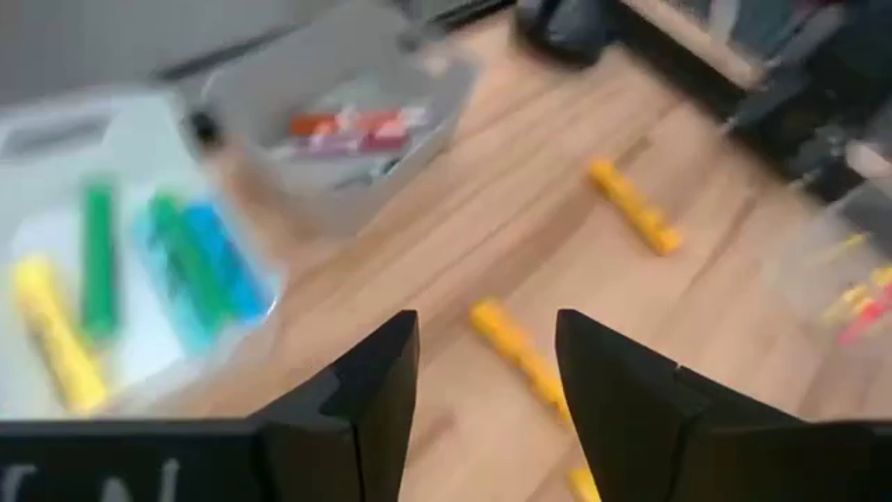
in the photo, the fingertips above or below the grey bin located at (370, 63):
below
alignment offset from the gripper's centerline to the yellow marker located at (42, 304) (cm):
left: 26.5, down: 6.9
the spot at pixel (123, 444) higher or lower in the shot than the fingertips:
lower
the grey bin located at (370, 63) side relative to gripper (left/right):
left
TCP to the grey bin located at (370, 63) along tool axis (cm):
39.9
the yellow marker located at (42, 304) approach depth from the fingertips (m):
0.154
